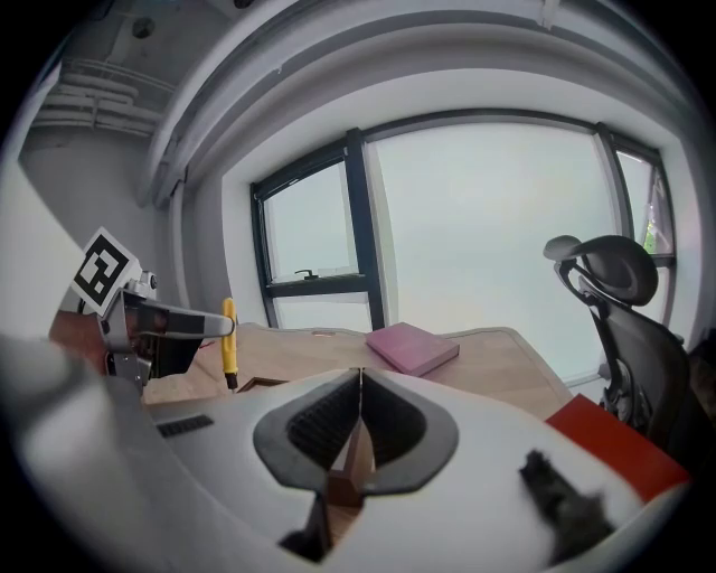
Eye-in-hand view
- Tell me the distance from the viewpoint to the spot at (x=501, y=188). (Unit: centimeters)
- Roughly 66.1 centimeters from the viewpoint.
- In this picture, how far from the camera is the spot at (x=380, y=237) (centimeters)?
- Somewhere near 90.8 centimeters.
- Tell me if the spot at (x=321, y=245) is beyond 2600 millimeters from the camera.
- Nope
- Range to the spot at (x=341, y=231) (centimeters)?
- The spot at (x=341, y=231) sits about 102.0 centimeters away.
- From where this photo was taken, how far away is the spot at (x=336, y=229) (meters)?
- About 1.032 meters.
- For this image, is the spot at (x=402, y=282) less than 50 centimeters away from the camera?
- Nope
